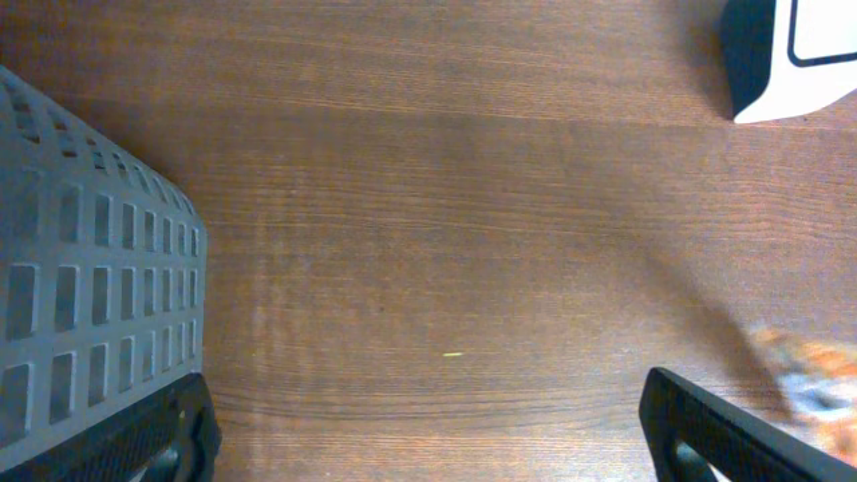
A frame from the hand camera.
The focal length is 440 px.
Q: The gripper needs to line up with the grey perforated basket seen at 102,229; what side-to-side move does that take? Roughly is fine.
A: 15 centimeters to the left
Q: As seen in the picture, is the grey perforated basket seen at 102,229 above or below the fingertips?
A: above
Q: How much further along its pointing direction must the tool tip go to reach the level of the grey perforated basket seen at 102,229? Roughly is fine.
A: 11 centimeters
